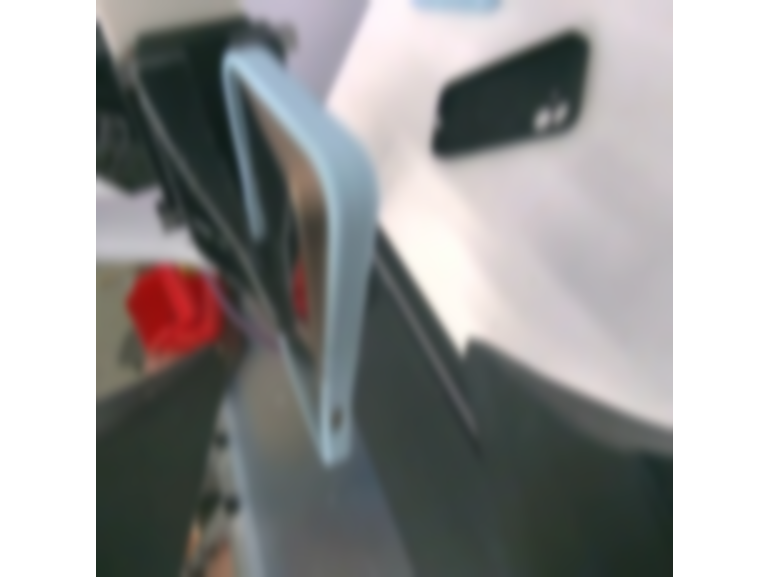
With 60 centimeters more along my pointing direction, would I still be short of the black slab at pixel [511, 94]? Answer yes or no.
No

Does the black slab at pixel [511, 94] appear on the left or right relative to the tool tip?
I'm going with right.

